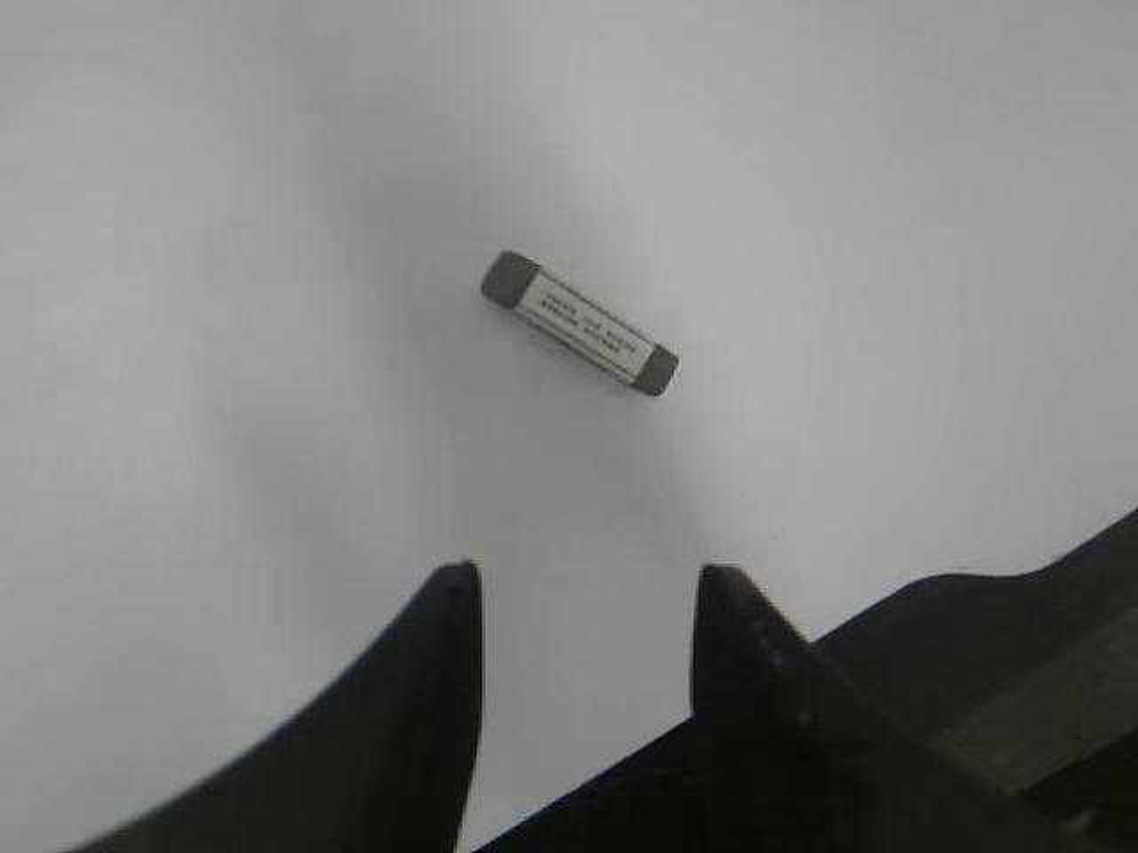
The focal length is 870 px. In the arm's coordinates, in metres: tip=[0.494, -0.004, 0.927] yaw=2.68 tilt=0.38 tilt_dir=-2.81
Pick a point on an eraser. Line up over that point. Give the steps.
Eraser: pixel (516, 283)
Where the gripper would land: (443, 447)
Gap right in the image ≈ 0.021 m
Gap up in the image ≈ 0.050 m
Image right, in the arm's axes = (cos(yaw), sin(yaw)) = (cos(2.68), sin(2.68)) = (-0.895, 0.445)
Image up, in the arm's axes = (-sin(yaw), cos(yaw)) = (-0.445, -0.895)
Move = gap right × image right + gap up × image up = 0.021 × (-0.895, 0.445) + 0.050 × (-0.445, -0.895) = (-0.041, -0.035) m
New position = tip + move = (0.494, -0.004) + (-0.041, -0.035) = (0.453, -0.039) m
Distance to move = √((-0.041)² + (-0.035)²) = 0.054 m
Lined up before the move (within 0.02 m)? 0.054 ≥ 0.02, so no
